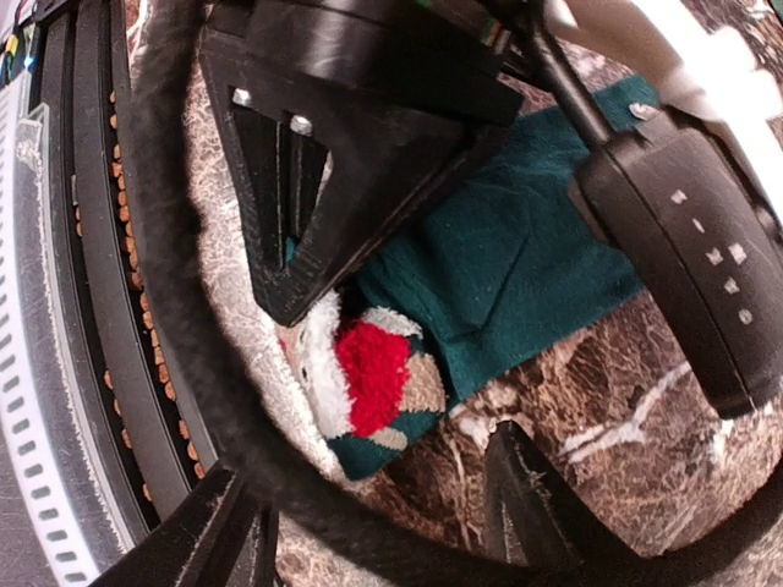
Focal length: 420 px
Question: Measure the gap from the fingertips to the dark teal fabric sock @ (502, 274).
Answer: 6.2cm

